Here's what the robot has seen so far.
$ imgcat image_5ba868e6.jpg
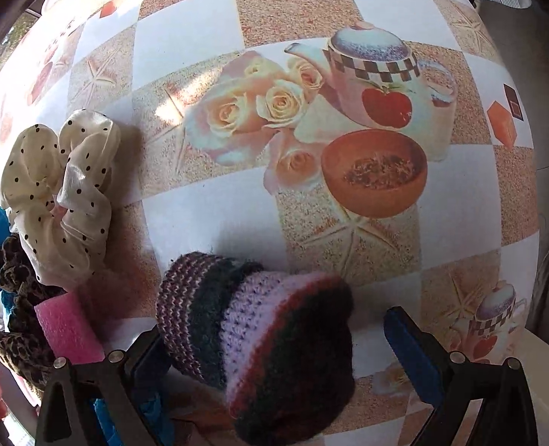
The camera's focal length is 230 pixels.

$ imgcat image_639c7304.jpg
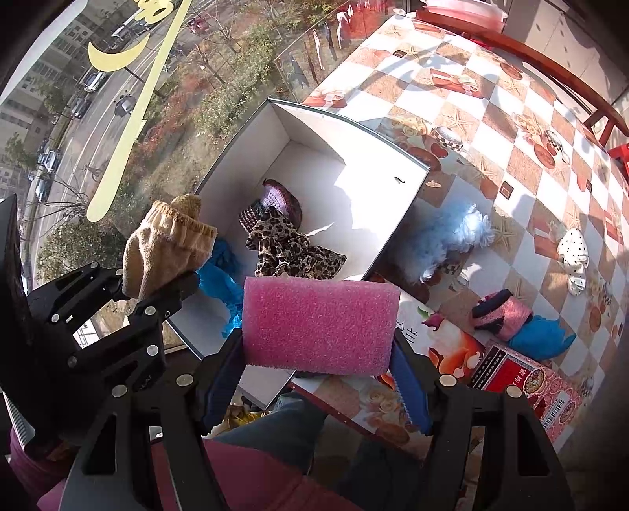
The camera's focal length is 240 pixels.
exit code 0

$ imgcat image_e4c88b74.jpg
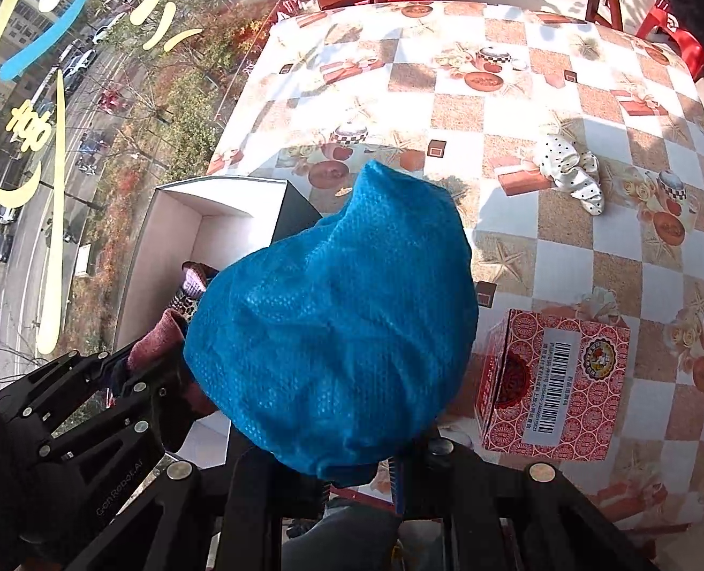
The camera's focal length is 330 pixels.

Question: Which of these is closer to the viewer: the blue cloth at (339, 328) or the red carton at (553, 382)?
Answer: the blue cloth

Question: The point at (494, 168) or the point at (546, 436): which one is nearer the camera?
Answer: the point at (546, 436)

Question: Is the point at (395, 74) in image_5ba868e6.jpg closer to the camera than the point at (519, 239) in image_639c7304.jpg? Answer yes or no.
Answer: yes

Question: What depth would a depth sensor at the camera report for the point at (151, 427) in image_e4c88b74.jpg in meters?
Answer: 0.112 m

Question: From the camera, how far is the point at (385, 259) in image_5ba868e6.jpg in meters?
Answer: 0.101 m

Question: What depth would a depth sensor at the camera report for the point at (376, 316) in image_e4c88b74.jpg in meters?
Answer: 0.070 m

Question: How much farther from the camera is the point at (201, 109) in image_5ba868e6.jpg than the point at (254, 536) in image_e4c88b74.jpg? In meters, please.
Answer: 0.048 m

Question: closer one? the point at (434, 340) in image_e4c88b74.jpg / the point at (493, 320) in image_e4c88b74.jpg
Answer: the point at (434, 340) in image_e4c88b74.jpg

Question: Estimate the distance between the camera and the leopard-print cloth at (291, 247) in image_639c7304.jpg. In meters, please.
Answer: 0.258 m

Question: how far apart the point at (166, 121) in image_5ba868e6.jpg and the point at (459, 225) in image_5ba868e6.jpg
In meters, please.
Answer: 0.160 m

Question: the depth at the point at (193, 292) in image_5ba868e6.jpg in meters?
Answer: 0.078 m

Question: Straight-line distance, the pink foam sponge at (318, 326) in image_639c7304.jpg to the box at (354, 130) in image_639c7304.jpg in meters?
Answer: 0.209 m

